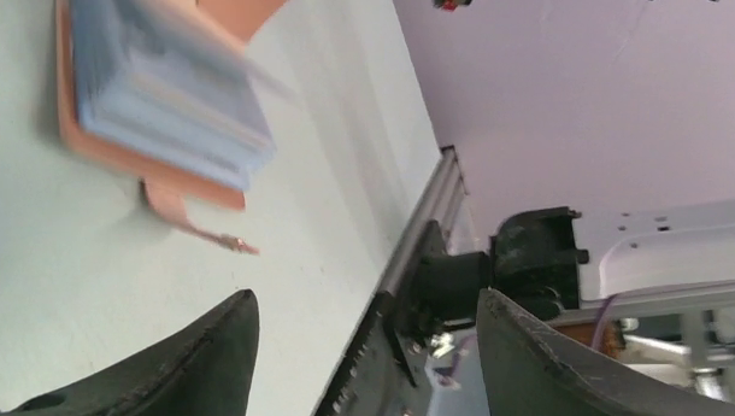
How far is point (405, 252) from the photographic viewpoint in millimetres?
485

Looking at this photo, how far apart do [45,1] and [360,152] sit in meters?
0.275

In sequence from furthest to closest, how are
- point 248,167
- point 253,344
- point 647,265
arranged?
1. point 647,265
2. point 248,167
3. point 253,344

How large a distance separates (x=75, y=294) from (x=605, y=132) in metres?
0.676

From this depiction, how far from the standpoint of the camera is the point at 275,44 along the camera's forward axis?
0.350 meters

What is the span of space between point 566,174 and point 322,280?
0.509 m

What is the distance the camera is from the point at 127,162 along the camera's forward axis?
203 millimetres

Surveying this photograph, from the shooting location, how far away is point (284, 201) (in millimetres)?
319

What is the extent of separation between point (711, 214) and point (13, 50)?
0.448 meters

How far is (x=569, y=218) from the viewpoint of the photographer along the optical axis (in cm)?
43.5

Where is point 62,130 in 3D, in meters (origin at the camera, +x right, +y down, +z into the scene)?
(-0.107, -0.027, 0.183)

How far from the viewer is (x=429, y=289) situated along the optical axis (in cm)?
47.2

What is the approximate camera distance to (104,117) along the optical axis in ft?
0.630

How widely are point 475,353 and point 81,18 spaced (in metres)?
0.575

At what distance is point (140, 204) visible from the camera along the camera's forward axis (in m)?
0.216

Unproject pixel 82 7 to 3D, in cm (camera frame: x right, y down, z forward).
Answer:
(-10.8, -7.5, 20.0)

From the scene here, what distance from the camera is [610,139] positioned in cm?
69.5

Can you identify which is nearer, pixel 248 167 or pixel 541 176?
pixel 248 167

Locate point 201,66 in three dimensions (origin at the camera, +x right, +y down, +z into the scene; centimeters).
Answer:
(-7.4, -6.3, 23.7)

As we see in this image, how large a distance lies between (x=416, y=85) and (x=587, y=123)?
24.1 cm

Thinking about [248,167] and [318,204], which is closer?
[248,167]

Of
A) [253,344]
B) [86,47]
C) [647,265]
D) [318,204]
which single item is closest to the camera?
[253,344]

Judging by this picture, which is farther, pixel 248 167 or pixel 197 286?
pixel 248 167
